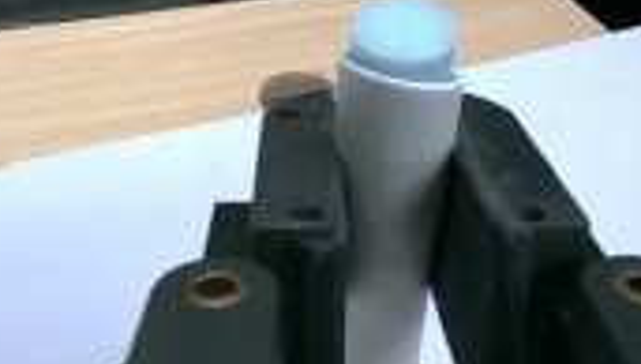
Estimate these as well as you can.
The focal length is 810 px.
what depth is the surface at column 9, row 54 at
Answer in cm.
35.8

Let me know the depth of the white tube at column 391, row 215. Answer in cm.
9.7

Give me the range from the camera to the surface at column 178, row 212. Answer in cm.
29.8

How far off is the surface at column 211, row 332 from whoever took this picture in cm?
6.6

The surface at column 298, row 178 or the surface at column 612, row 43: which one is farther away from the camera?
surface at column 612, row 43

